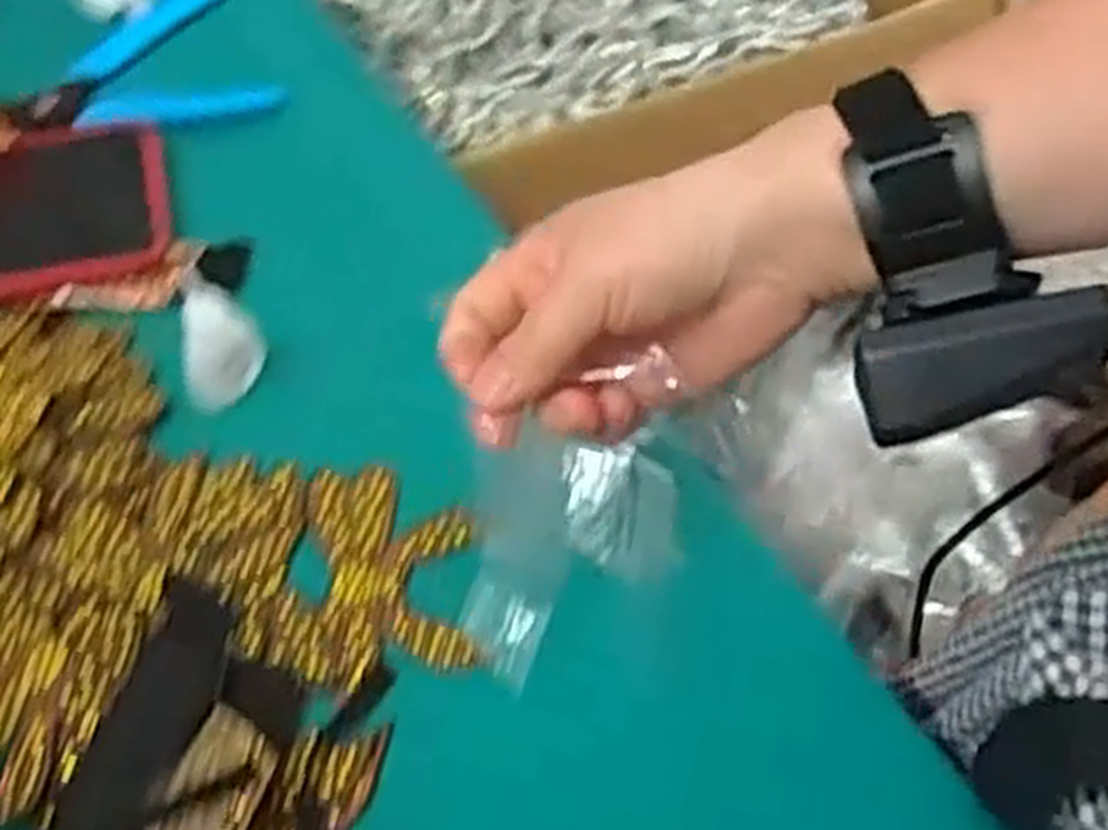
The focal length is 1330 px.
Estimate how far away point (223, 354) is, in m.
0.503
